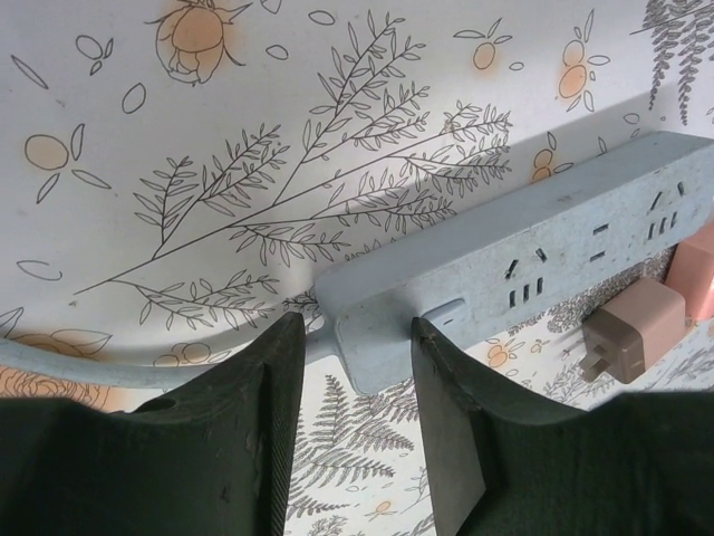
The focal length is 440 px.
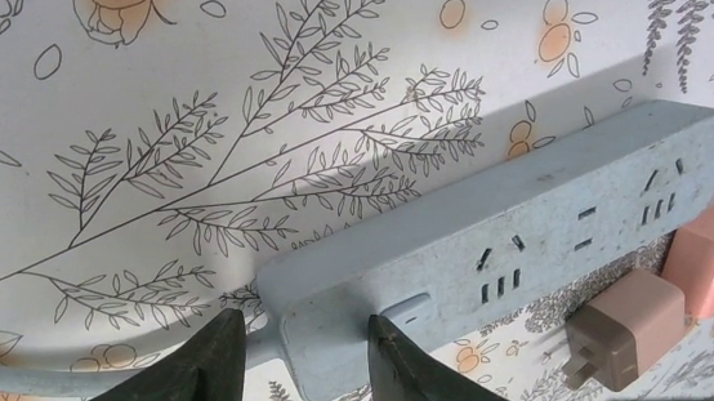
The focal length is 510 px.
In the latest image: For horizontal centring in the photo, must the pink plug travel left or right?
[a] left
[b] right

[a] left

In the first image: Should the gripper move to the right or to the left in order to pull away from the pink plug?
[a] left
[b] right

[a] left

